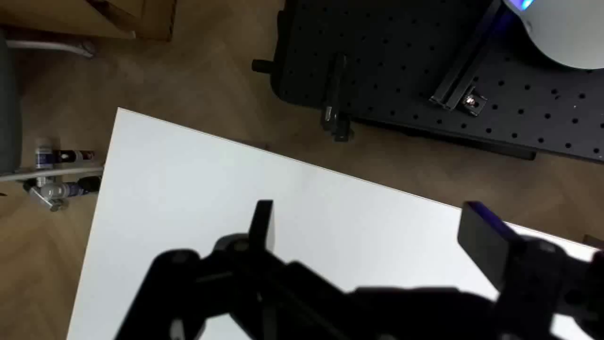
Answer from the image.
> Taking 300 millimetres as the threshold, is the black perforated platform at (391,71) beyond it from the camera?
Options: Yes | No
Yes
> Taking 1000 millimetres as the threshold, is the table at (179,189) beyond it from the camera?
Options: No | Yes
No
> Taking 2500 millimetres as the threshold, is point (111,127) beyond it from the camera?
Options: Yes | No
No
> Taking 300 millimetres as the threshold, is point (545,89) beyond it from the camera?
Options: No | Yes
Yes
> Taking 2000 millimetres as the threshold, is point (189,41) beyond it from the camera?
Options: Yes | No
No
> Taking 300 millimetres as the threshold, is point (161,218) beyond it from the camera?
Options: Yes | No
Yes
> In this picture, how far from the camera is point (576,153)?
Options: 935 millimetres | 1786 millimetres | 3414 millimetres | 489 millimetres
489 millimetres
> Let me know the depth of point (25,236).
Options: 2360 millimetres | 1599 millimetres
1599 millimetres
